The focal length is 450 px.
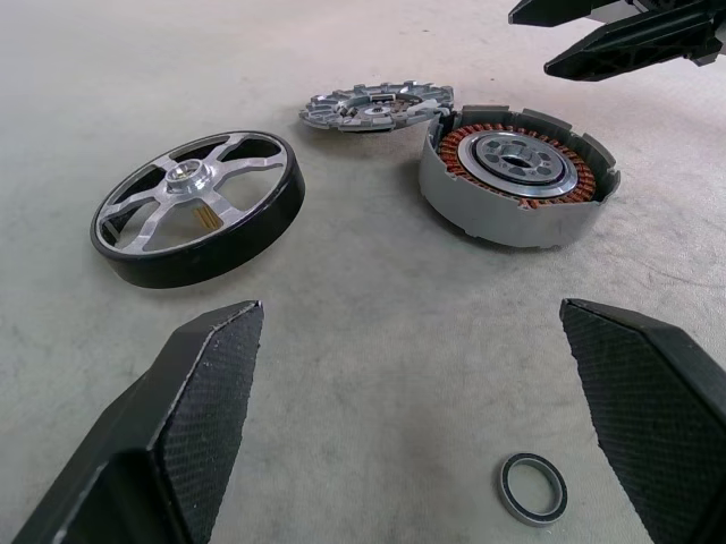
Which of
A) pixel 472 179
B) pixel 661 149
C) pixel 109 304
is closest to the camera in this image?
pixel 109 304

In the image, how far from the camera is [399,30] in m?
0.419

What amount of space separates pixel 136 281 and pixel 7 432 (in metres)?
0.057

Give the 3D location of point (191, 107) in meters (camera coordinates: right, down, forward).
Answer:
(-0.107, -0.105, 0.275)

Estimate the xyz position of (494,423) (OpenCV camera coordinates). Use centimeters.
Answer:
(4.1, 4.7, 14.0)

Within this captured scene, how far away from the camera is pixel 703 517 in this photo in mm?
62

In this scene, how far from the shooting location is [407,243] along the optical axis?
0.652 feet

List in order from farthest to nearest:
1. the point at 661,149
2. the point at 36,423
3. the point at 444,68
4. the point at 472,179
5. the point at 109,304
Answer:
the point at 444,68, the point at 661,149, the point at 472,179, the point at 109,304, the point at 36,423

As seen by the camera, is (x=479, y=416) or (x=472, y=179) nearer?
(x=479, y=416)

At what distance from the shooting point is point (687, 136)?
0.991 ft

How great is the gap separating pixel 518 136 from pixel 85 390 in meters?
0.222

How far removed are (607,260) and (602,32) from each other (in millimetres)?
113

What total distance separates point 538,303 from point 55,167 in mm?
240

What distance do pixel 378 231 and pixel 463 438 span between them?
100mm

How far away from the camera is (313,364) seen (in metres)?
0.150

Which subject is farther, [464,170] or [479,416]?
[464,170]

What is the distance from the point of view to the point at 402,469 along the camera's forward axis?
127 mm

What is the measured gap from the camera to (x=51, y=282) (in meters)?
0.169

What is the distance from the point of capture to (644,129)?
30.3cm

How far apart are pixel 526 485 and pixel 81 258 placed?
7.14 inches

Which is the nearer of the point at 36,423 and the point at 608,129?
the point at 36,423

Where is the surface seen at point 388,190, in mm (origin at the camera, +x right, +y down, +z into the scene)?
(12, -43, 226)

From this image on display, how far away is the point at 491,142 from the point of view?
0.226m
